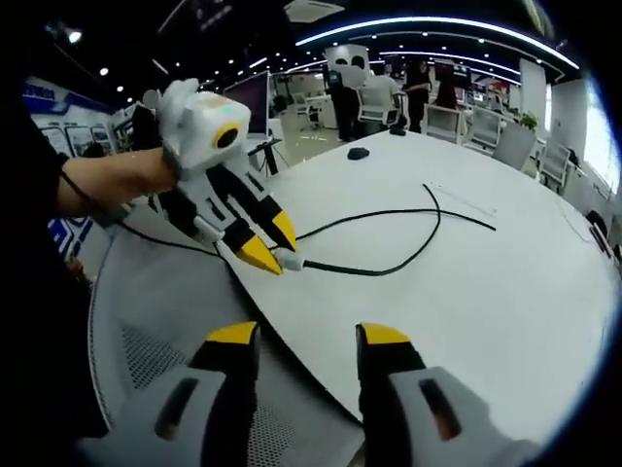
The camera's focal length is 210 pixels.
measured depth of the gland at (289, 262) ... 20 centimetres
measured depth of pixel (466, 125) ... 148 centimetres
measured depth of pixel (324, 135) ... 364 centimetres
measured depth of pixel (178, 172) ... 15 centimetres
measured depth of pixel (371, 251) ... 39 centimetres
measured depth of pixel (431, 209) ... 45 centimetres
